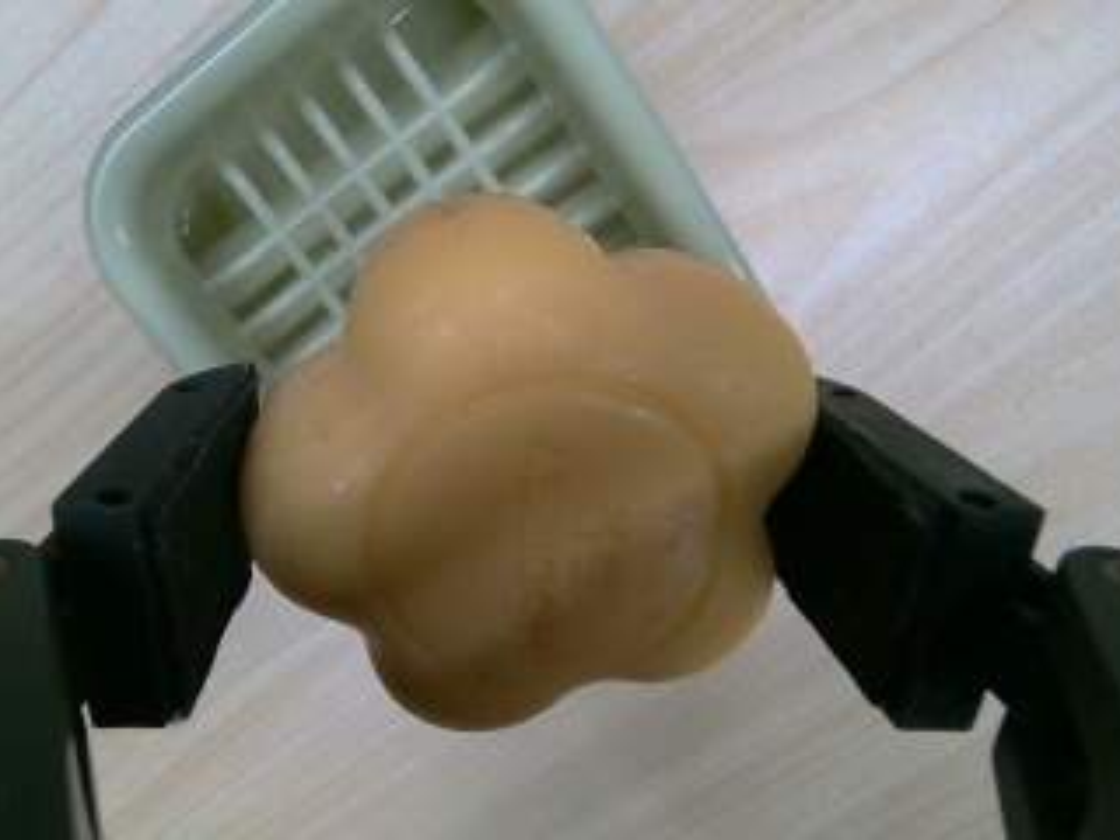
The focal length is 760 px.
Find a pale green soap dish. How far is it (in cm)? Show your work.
Position in the image: (355, 110)
Edge pixels: (90, 225), (649, 110)
Size in the image = √((649 - 90)² + (225 - 110)²) = 571 px
Real size ≈ 9.0 cm
Distance = focal length · real size / size in the image = 760 · 9.0 / 571 = 12.0 cm
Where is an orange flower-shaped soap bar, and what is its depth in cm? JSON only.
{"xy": [523, 456], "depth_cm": 7.5}
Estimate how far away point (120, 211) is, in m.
0.12
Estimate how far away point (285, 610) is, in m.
0.17
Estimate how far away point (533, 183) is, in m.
0.14
